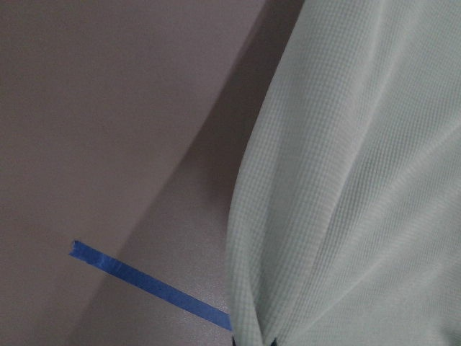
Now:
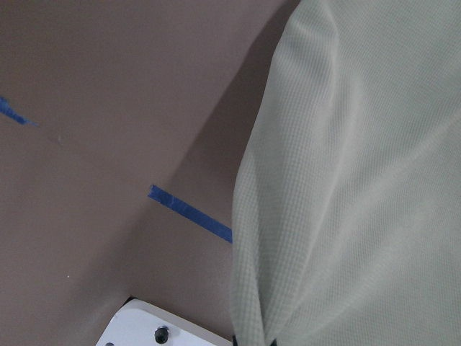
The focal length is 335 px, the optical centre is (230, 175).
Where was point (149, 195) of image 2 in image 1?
[71, 254]
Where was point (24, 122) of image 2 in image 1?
out of view
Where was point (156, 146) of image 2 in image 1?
[79, 193]
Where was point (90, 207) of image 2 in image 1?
out of view
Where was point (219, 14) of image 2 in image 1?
[158, 26]
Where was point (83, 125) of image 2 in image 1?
out of view
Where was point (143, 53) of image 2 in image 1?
[58, 74]
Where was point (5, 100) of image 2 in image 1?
out of view
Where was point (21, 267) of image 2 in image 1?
out of view
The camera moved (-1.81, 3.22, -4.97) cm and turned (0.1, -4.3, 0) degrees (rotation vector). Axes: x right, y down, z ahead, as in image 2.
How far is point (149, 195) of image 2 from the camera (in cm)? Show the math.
In image 1: (71, 254)
Lens distortion: small
Without the rotation = (71, 254) rotated by (-0.1, 4.3, 0) degrees = (101, 252)
Parallax in y = 252 - 195 = 57 px
Pixels from centre = 252 - 175 = 77 px
Depth = (focal length * move down - pixels from centre * move ahead) / parallax = (335 * 3.22 - 77 * (-4.97)) / 57 = (1078.7 - (-382.69)) / 57 = 1461.39 / 57 = 25.6 cm
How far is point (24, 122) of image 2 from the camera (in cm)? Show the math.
In image 1: out of view, so can't triangulate
Estimated depth ≈ 23.8 cm
